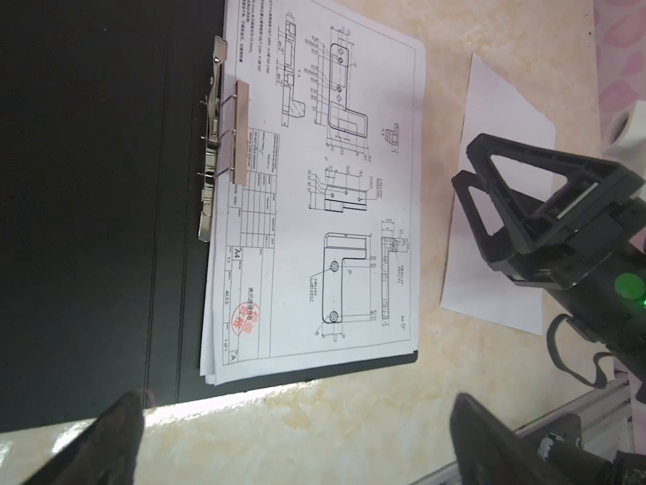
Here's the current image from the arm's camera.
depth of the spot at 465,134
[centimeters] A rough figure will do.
40 cm

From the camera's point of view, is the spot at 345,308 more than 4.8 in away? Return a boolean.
true

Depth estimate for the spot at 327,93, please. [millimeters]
283 mm

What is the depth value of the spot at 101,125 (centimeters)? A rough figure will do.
19 cm

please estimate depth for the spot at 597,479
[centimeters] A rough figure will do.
40 cm

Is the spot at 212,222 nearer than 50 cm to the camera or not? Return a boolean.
true

